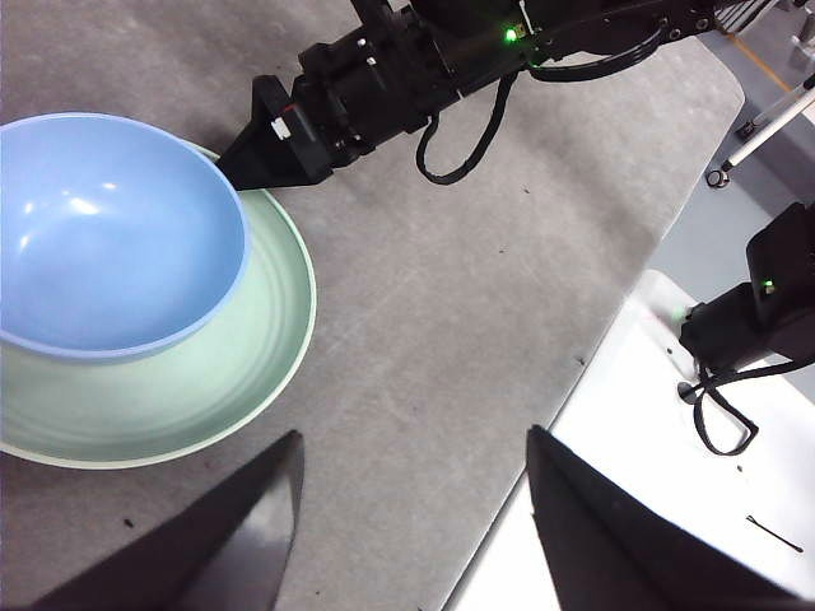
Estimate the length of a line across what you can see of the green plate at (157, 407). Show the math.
Actual size ≈ 17.1 cm
Edges: (14, 454), (311, 265)
Size in the image = √((311 − 14)² + (454 − 265)²) = 352 px
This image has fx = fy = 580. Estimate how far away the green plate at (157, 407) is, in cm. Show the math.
Depth = focal length × actual size / size in the image = 580 × 17.1 / 352 = 28.2 cm
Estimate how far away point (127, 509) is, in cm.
27.9
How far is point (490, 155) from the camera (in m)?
0.514
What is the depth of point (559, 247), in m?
0.498
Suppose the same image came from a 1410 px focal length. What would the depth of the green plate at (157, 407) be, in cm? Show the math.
Depth = focal length × actual size / size in the image = 1410 × 17.1 / 352 = 68.5 cm
